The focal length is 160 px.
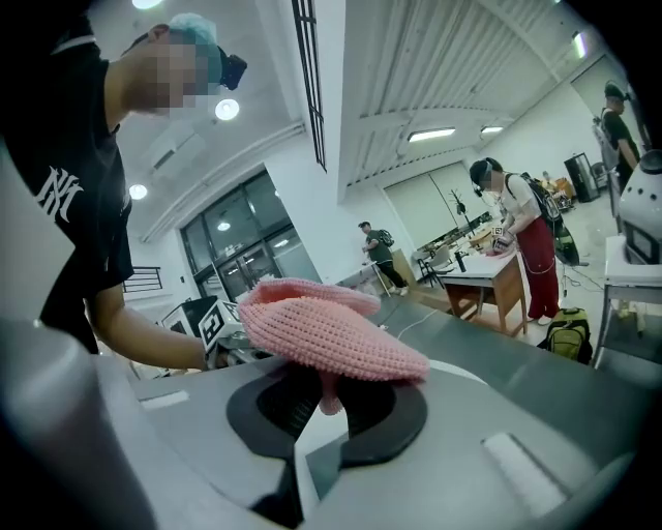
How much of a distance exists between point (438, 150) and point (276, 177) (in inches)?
188.37

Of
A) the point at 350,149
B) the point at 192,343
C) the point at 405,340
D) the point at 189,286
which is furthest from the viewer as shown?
the point at 189,286

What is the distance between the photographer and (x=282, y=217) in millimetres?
4078

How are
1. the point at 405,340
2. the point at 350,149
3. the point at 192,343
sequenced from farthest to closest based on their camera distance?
the point at 350,149, the point at 405,340, the point at 192,343

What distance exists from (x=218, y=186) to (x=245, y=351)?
5333mm

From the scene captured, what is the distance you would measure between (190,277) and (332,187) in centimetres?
492.0

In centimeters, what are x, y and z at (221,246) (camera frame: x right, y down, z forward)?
(-320.3, -67.4, 418.1)

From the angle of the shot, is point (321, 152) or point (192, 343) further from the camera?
point (321, 152)

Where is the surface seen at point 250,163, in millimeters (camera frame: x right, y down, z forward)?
(-2232, -3073, 3753)

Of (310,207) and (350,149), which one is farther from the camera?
(310,207)

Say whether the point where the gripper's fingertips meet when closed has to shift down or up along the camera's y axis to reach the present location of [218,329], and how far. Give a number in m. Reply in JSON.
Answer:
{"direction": "down", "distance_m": 0.048}

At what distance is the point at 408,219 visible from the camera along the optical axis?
389.2cm

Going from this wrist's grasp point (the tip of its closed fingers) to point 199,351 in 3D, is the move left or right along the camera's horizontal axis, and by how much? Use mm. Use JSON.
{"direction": "left", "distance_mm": 224}

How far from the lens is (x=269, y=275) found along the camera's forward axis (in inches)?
159.74

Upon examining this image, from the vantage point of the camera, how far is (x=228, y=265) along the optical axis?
4.138 metres

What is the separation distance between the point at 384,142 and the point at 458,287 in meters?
2.828

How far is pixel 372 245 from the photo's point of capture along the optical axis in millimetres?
3221

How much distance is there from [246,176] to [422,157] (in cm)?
525.9

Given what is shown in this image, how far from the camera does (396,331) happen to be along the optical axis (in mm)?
1787

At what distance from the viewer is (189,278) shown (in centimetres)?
391.1

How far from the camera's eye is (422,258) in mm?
3504

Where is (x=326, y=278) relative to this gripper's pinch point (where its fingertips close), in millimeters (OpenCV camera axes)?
(-35, 187, 3686)

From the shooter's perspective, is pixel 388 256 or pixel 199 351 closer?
pixel 199 351

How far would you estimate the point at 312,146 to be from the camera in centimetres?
373.7

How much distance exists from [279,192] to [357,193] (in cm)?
205.4

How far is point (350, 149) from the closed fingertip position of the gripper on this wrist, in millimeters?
2646

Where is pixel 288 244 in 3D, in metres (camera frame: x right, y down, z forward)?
(-1.074, -0.654, 4.105)
